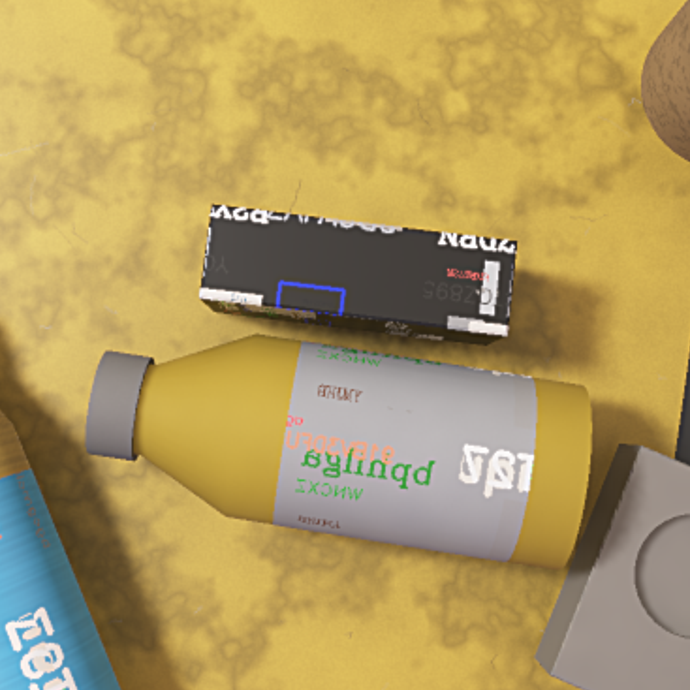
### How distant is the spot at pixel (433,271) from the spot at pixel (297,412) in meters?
0.05 m

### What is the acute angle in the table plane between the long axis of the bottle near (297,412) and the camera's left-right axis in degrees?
9°

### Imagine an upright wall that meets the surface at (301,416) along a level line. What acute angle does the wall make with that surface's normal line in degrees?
11°

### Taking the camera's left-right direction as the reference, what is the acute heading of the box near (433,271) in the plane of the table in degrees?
7°

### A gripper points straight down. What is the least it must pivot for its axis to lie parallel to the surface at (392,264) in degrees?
90°

